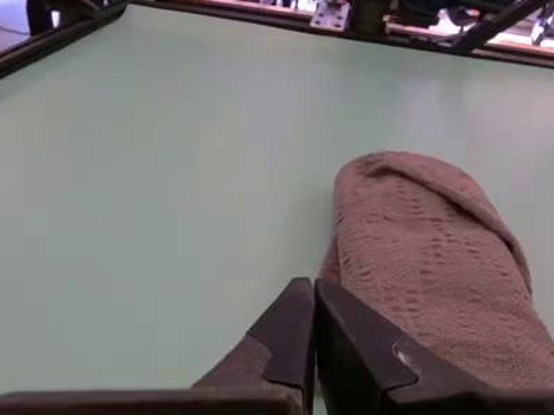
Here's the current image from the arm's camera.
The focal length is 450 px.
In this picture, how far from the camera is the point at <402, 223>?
10.3 inches
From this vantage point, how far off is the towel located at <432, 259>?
9.3 inches
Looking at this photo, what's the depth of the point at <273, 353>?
2.7 inches
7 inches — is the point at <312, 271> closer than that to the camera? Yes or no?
No
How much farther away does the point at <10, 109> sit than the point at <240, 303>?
6.7 inches
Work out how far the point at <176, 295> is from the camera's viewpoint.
10.0 inches
